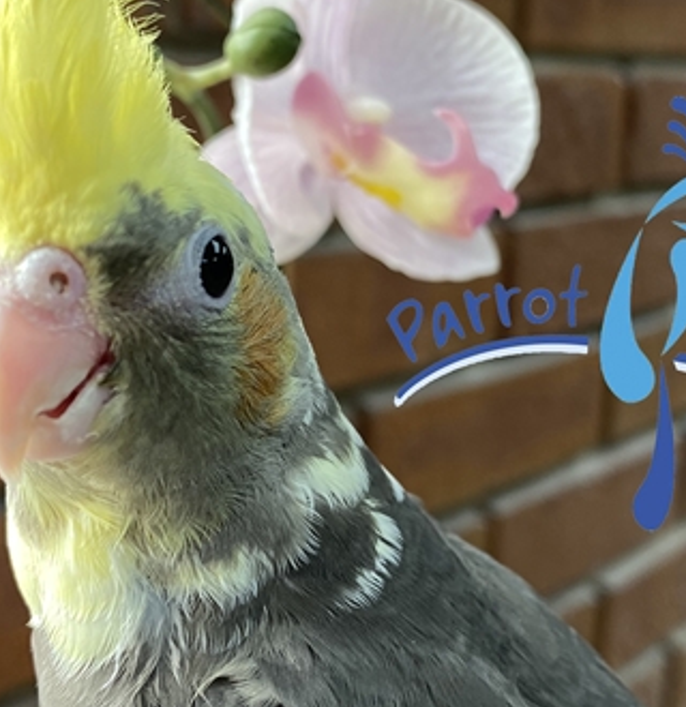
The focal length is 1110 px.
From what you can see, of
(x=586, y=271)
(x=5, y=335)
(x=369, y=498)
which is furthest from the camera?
(x=586, y=271)

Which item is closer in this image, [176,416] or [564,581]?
[176,416]

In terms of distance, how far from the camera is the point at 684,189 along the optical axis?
0.52m

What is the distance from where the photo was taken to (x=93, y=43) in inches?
10.8

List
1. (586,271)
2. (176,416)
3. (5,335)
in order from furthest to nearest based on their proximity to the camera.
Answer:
(586,271)
(176,416)
(5,335)

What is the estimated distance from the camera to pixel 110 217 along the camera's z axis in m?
0.28

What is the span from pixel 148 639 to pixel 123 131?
0.16 metres

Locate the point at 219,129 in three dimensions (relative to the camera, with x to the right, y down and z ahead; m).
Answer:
(-0.05, -0.09, 0.43)

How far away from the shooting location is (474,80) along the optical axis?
38 cm

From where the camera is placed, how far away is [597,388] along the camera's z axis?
2.48ft

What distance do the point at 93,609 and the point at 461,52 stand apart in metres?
0.22

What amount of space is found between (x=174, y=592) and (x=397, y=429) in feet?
0.95

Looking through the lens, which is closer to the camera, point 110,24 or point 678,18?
point 110,24

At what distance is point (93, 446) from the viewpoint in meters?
0.31

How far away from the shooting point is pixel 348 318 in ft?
1.94

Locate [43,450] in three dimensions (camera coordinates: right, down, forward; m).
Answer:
(-0.08, 0.03, 0.29)

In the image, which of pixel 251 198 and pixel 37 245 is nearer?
pixel 37 245

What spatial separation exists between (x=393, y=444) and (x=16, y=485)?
304 mm

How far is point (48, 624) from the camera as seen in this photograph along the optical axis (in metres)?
0.38

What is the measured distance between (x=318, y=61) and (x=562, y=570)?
49 centimetres

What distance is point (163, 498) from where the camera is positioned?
1.10ft

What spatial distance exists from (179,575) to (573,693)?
0.17 meters

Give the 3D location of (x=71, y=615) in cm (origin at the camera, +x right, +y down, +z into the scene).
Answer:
(-9, 9, 37)
